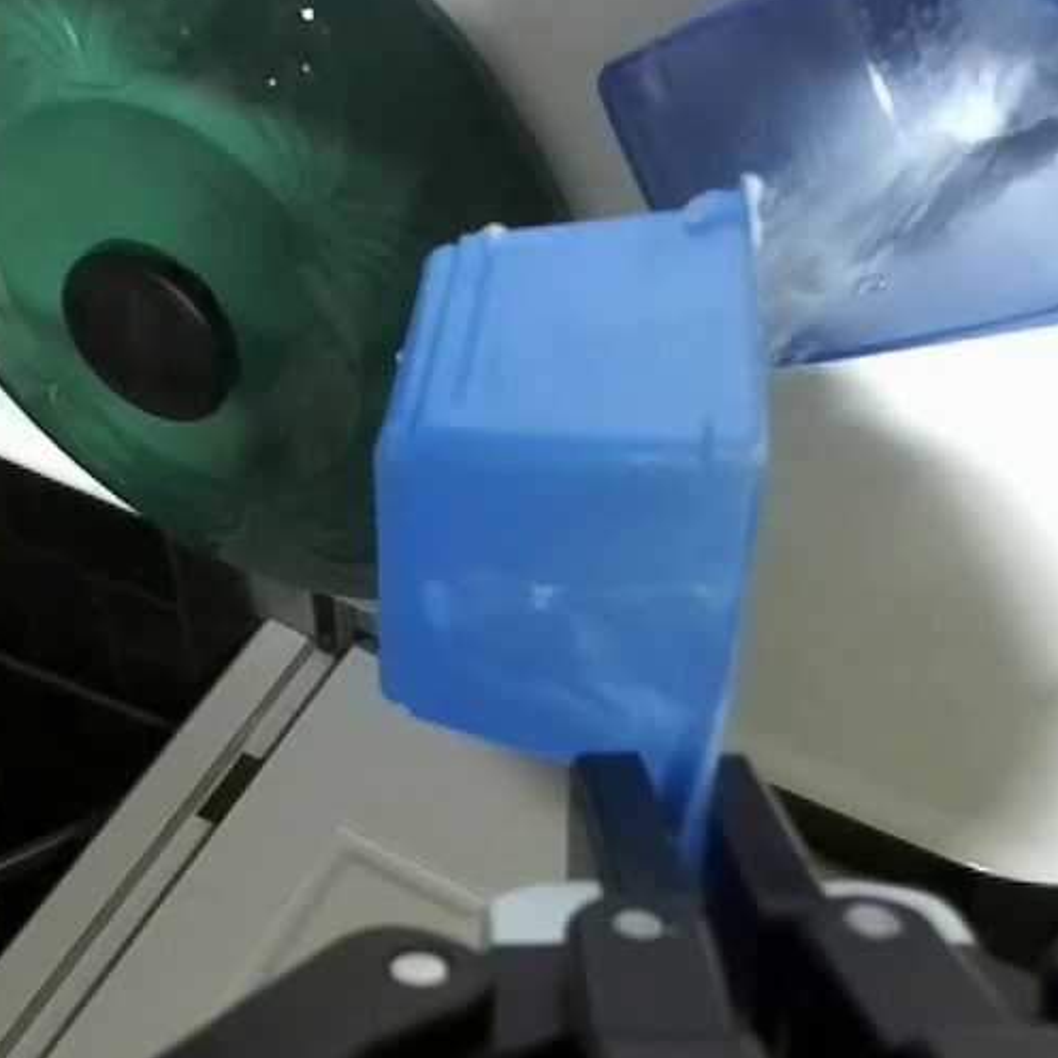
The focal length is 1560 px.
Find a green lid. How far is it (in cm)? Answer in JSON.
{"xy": [197, 129], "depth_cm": 38.1}
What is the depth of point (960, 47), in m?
0.23
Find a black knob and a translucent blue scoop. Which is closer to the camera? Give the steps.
Black knob: at (139, 310), depth ≈ 41.7 cm
Translucent blue scoop: at (973, 107), depth ≈ 23.6 cm
Compare the depths: 23.6 < 41.7
Closer: translucent blue scoop
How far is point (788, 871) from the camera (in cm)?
13.8
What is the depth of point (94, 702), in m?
2.27
